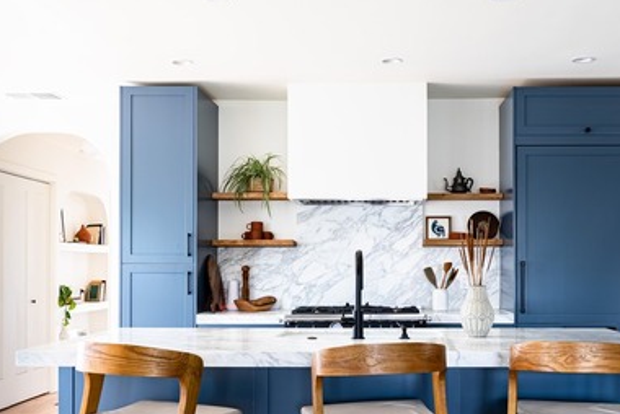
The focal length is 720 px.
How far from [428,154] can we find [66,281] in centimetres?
411

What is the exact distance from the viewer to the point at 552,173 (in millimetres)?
4731

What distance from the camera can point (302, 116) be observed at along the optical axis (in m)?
4.99

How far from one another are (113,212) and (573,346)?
361 centimetres

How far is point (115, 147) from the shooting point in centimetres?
520

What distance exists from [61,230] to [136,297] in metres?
2.78

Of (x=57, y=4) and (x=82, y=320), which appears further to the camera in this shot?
(x=82, y=320)

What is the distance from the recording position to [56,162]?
23.7 ft

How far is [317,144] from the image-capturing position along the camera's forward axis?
16.3 ft

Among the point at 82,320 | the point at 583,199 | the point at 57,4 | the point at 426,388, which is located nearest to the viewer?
the point at 426,388

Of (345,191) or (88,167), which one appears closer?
(345,191)

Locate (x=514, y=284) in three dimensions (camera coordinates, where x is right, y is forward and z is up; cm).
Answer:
(137, 470, -52)

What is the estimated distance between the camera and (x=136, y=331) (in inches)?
130

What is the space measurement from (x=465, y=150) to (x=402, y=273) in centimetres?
104

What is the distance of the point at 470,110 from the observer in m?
5.43

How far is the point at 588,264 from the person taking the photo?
15.3 feet

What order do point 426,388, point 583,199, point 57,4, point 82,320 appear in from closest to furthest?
1. point 426,388
2. point 57,4
3. point 583,199
4. point 82,320

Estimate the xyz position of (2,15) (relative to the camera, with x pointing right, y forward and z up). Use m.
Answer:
(-1.52, 3.75, 0.94)

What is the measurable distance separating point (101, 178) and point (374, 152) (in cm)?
405

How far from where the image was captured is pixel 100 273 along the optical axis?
8241 mm

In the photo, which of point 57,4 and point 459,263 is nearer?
point 57,4

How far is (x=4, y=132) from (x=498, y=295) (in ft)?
12.7

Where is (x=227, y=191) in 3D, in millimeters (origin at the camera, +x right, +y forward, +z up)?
(-607, 5395, 105)
